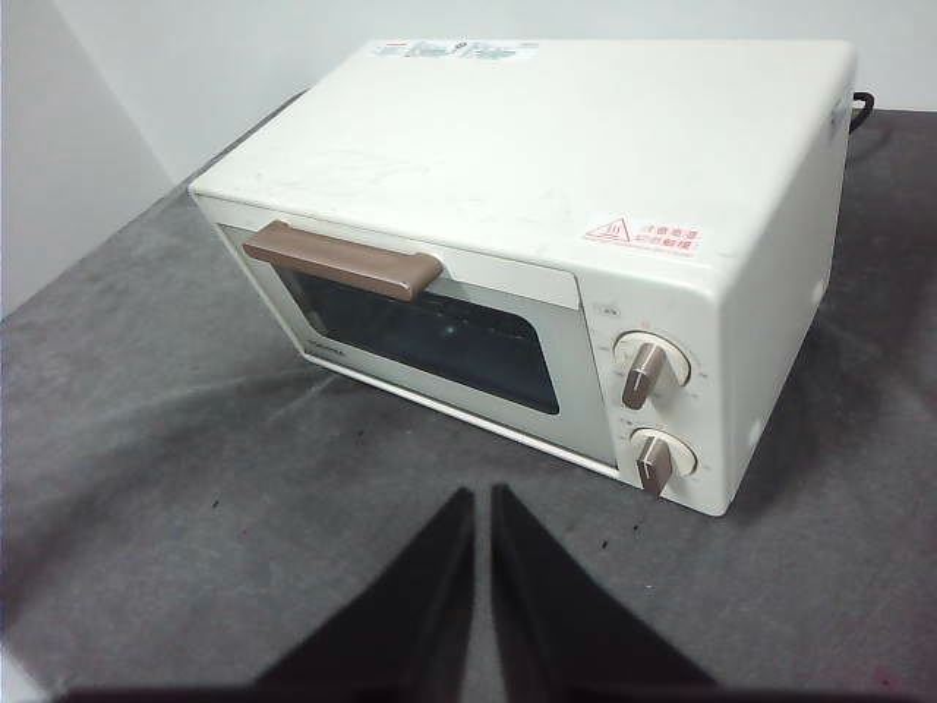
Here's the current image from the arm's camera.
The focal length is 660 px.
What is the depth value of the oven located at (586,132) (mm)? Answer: 358
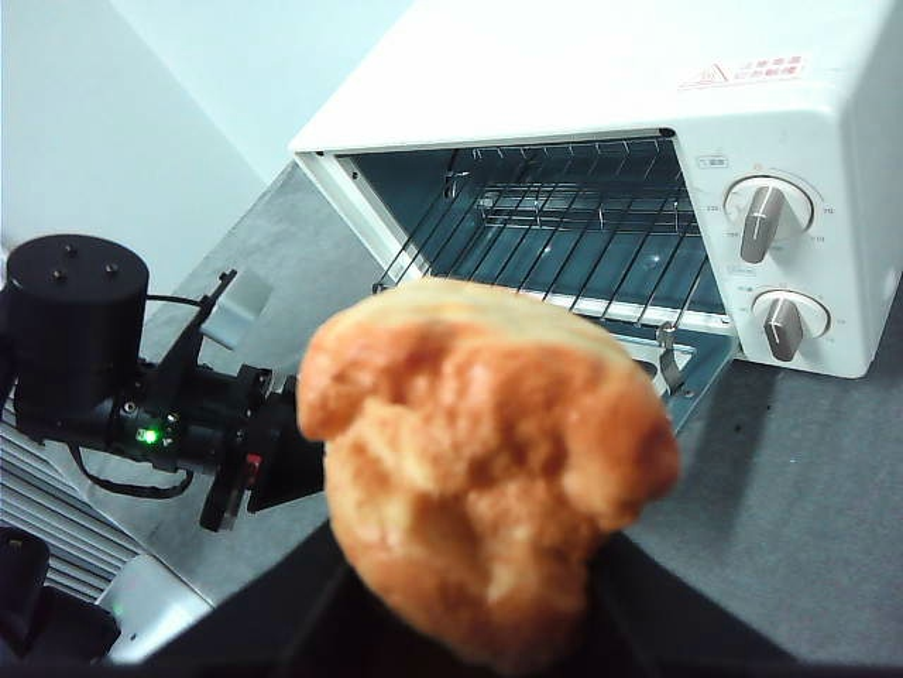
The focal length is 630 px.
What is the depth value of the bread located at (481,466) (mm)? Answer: 75
